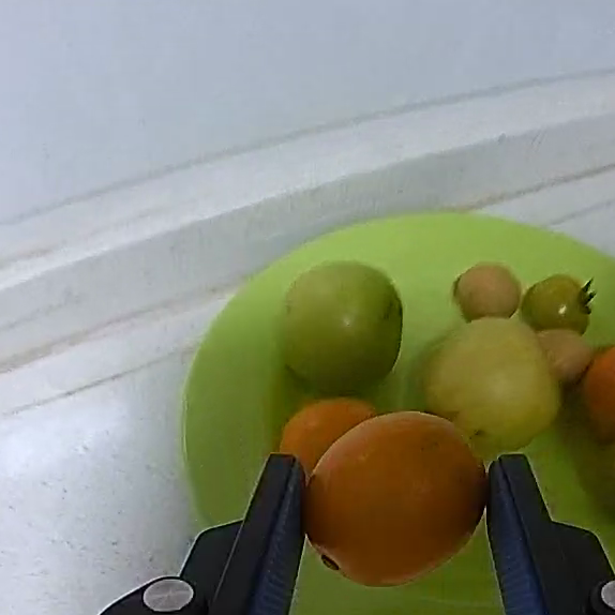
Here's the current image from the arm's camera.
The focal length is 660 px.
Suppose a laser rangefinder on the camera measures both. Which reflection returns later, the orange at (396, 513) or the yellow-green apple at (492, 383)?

the yellow-green apple

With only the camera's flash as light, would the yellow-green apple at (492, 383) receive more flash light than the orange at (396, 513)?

no

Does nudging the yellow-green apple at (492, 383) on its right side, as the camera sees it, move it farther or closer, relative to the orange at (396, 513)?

closer

